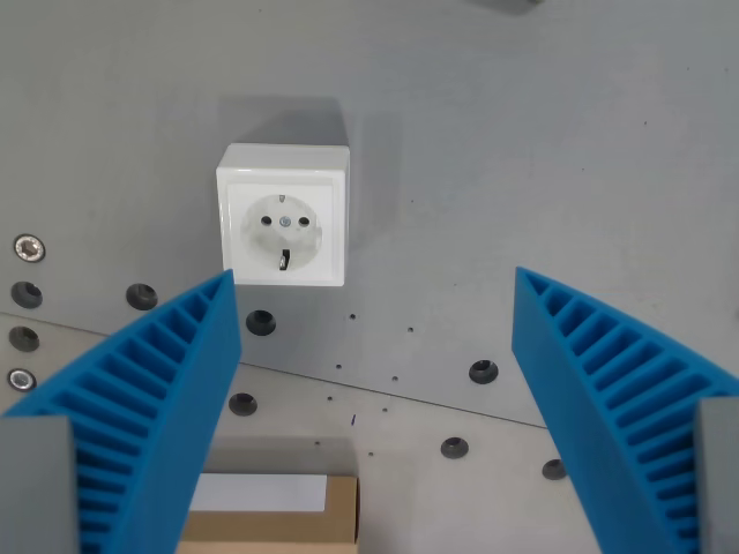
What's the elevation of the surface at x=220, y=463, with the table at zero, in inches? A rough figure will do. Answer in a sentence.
Its height is 0 in.

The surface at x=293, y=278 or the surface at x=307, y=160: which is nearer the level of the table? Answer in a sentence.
The surface at x=307, y=160 is lower.

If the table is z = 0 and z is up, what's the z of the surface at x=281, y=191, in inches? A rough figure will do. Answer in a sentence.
It's 2 in up.

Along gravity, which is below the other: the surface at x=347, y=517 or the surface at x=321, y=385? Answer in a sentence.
The surface at x=321, y=385 is lower.

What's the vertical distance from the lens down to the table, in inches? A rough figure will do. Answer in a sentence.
It's 14 in up.

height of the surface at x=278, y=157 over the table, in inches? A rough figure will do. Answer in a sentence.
It's 1 in up.

